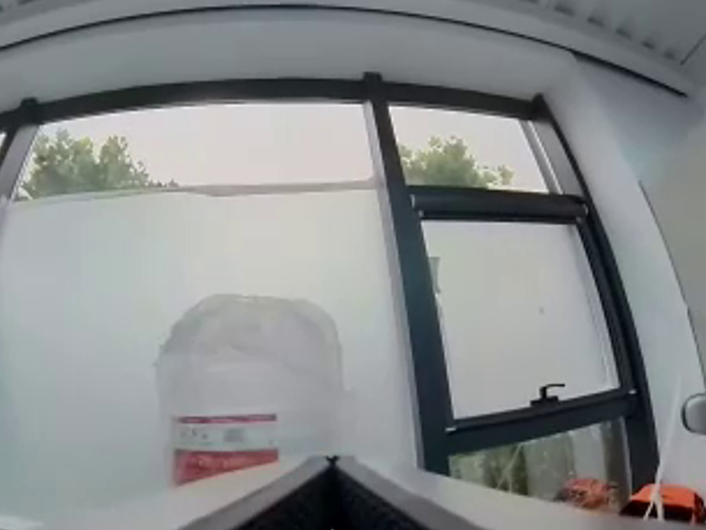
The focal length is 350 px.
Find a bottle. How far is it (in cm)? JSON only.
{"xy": [248, 387], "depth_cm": 41.1}
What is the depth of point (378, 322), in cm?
112.0
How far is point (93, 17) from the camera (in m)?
1.055
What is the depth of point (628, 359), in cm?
108.5
